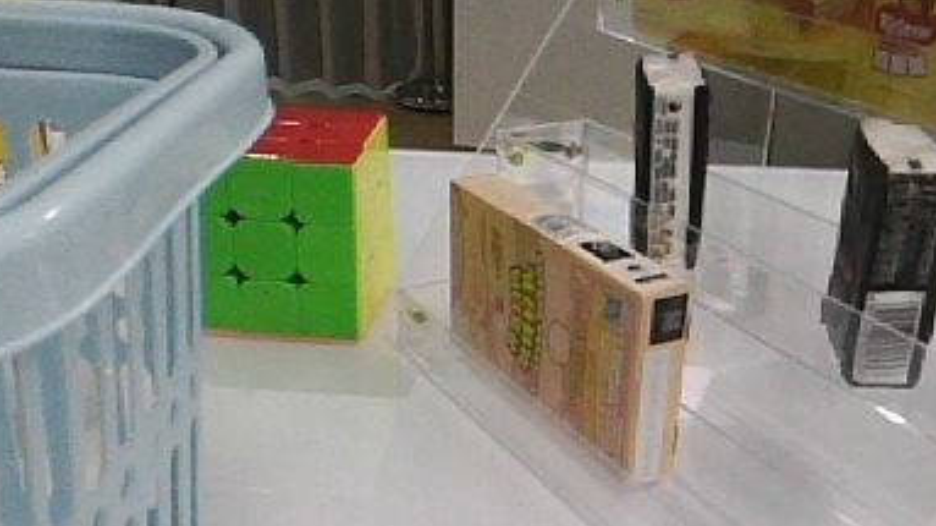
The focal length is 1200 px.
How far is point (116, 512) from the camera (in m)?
0.299
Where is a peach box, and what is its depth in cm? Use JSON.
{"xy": [568, 321], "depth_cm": 48.3}
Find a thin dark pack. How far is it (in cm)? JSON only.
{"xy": [670, 155], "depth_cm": 46.2}
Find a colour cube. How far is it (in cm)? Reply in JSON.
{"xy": [299, 223], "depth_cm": 56.5}
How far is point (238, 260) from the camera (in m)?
0.575
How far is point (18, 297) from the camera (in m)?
0.193
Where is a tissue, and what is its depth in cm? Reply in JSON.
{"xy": [890, 248], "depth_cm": 37.3}
